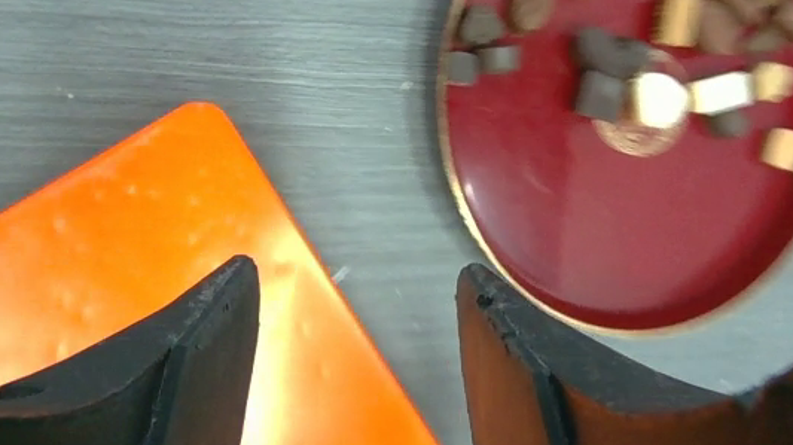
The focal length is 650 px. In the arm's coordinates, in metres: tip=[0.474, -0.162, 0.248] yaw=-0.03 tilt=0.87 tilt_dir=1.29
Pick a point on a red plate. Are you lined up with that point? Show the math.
Red plate: pixel (627, 222)
Spot straight below the gripper: (268, 223)
Gap right in the image ≈ 0.245 m
Gap up in the image ≈ -0.011 m
Image right, in the arm's axes = (cos(yaw), sin(yaw)) = (cos(-0.03), sin(-0.03)) = (1.000, -0.030)
Image up, in the arm's axes = (-sin(yaw), cos(yaw)) = (0.030, 1.000)
Move = gap right × image right + gap up × image up = 0.245 × (1.000, -0.030) + (-0.011) × (0.030, 1.000) = (0.245, -0.018) m
Target = tip + move = (0.474, -0.162) + (0.245, -0.018) = (0.719, -0.180) m
Length of the move = √(0.245² + (-0.018)²) = 0.246 m
Lined up (within 0.02 m)? 0.246 ≥ 0.02, so no
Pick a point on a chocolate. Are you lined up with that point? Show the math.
Chocolate: pixel (679, 20)
Spot straight below the gripper: (268, 223)
Gap right in the image ≈ 0.261 m
Gap up in the image ≈ 0.118 m
Image right, in the arm's axes = (cos(yaw), sin(yaw)) = (cos(-0.03), sin(-0.03)) = (1.000, -0.030)
Image up, in the arm's axes = (-sin(yaw), cos(yaw)) = (0.030, 1.000)
Move = gap right × image right + gap up × image up = 0.261 × (1.000, -0.030) + 0.118 × (0.030, 1.000) = (0.265, 0.110) m
Target = tip + move = (0.474, -0.162) + (0.265, 0.110) = (0.739, -0.052) m
Length of the move = √(0.265² + 0.110²) = 0.287 m
Lined up (within 0.02 m)? 0.287 ≥ 0.02, so no
